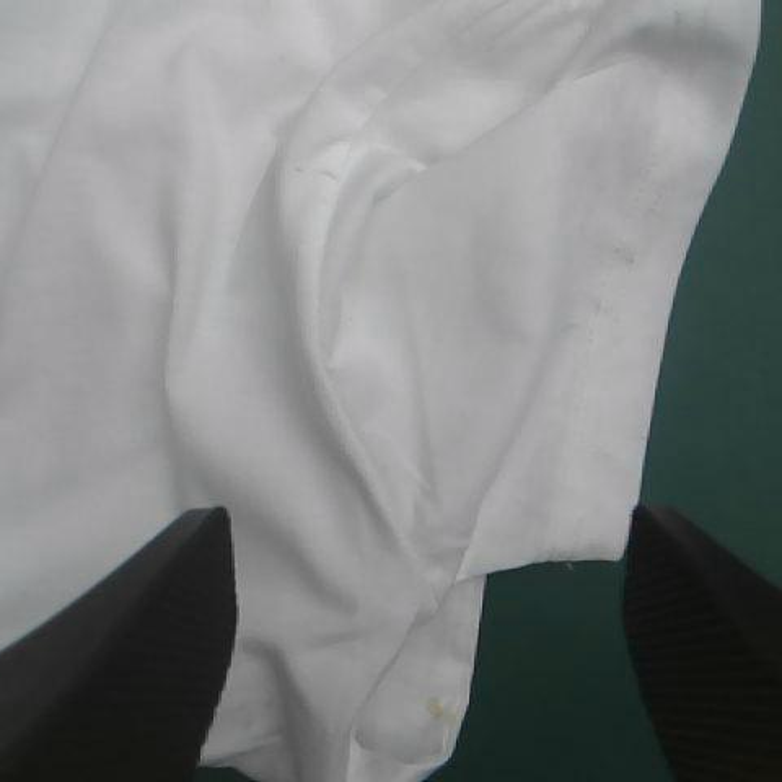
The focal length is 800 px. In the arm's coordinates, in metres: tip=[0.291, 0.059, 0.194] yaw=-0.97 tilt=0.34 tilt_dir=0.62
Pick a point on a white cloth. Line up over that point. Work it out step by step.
White cloth: at (316, 267)
Where the gripper would land: (420, 455)
Gap right in the picture ≈ -0.029 m
Gap up in the picture ≈ 0.053 m
Picture right, in the arm's axes = (cos(yaw), sin(yaw)) = (cos(-0.97), sin(-0.97)) = (0.565, -0.825)
Picture up, in the arm's axes = (-sin(yaw), cos(yaw)) = (0.825, 0.565)
Move = gap right × picture right + gap up × picture up = -0.029 × (0.565, -0.825) + 0.053 × (0.825, 0.565) = (0.027, 0.054) m
Target = tip + move = (0.291, 0.059) + (0.027, 0.054) = (0.318, 0.113) m
Length of the move = √(0.027² + 0.054²) = 0.060 m
Lined up to begin with (within 0.02 m)? 0.060 ≥ 0.02, so no
